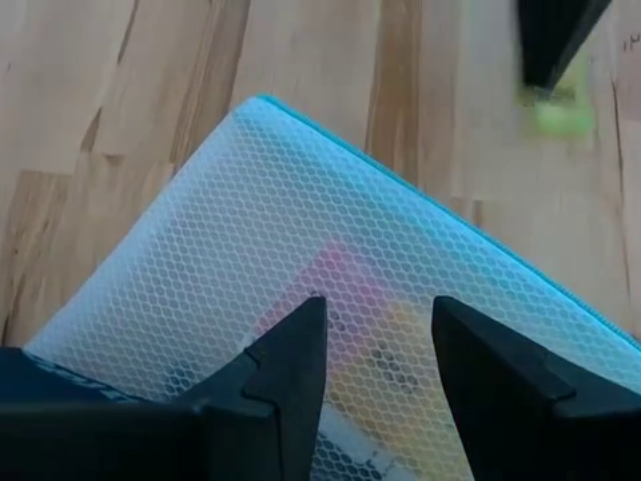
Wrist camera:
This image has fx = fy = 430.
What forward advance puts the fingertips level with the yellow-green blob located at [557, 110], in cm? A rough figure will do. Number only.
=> 14
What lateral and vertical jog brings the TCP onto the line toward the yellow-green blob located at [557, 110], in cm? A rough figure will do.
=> right: 10 and up: 4
